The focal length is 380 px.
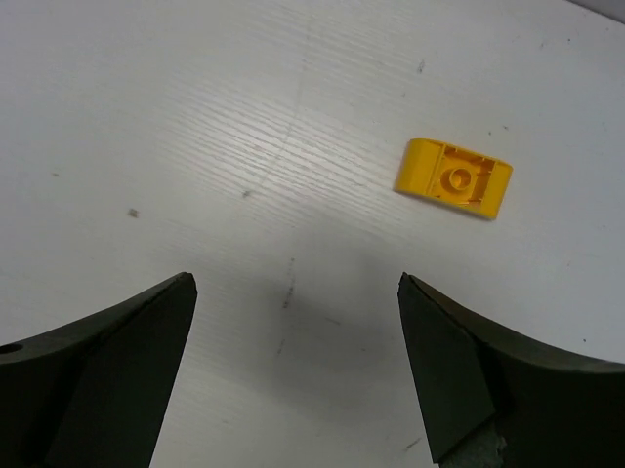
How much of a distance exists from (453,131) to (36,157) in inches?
10.40

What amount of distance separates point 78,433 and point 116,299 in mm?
190

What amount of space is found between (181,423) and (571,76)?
0.33m

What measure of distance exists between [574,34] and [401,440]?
0.28 m

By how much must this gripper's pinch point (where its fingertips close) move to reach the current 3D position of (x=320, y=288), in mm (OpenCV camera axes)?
(11, 14, 95)

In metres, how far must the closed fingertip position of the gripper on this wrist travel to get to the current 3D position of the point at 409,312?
0.04

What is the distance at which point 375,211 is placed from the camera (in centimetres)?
23.9

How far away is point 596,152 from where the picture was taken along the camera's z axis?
0.23 m

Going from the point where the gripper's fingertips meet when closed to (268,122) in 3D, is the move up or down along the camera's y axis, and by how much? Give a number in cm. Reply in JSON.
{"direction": "up", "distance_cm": 8.9}

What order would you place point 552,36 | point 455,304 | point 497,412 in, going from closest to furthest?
1. point 497,412
2. point 455,304
3. point 552,36

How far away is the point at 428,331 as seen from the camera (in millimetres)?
113

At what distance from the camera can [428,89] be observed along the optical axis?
23.2 cm

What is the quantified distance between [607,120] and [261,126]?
0.696ft

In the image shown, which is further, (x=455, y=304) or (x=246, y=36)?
(x=246, y=36)

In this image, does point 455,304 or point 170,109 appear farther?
point 170,109

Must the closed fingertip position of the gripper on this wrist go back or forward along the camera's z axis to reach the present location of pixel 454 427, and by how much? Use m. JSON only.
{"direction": "back", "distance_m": 0.057}

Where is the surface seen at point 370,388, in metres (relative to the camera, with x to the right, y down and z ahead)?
(0.038, 0.097, 0.248)

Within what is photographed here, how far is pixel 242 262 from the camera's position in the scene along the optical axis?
9.61 inches

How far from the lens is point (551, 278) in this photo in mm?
240

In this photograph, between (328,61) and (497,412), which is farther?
(328,61)

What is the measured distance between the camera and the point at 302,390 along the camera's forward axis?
0.819 feet

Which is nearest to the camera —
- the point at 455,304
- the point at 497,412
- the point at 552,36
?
the point at 497,412

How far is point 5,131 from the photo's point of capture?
0.24m

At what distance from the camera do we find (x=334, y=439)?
25.2 centimetres

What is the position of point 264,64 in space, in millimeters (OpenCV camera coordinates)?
(-30, -108, 233)

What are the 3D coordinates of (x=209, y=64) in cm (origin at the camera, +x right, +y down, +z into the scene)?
(-6.4, -10.8, 23.4)

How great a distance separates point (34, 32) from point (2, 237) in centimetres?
13.2
